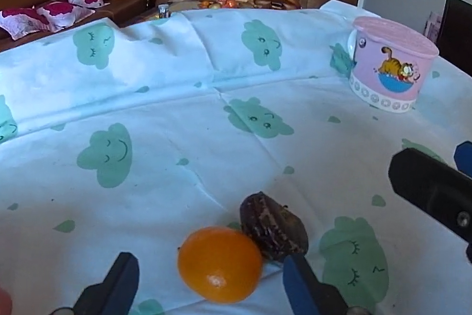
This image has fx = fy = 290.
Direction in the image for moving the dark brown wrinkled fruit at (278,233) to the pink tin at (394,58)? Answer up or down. up
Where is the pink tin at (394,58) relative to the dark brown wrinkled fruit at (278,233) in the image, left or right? right
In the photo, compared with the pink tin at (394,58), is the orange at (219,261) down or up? down
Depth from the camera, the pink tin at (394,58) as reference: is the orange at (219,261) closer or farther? closer
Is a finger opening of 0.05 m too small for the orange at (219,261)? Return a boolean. false
